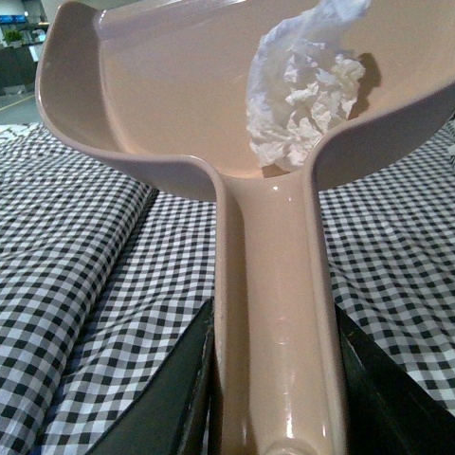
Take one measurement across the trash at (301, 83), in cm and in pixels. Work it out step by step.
True size ≈ 4.9 cm
Endpoints: (248, 79), (358, 88)
Size in pixels = sqrt((358 - 248)^2 + (88 - 79)^2) = 110 px
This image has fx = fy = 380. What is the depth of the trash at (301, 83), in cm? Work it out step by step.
Depth = focal length * true size / size in pixels = 380 * 4.9 / 110 = 16.9 cm
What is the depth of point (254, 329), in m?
0.089
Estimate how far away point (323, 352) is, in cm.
7.8
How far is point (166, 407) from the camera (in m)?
0.064
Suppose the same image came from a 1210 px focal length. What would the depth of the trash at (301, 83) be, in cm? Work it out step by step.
Depth = focal length * true size / size in pixels = 1210 * 4.9 / 110 = 53.9 cm
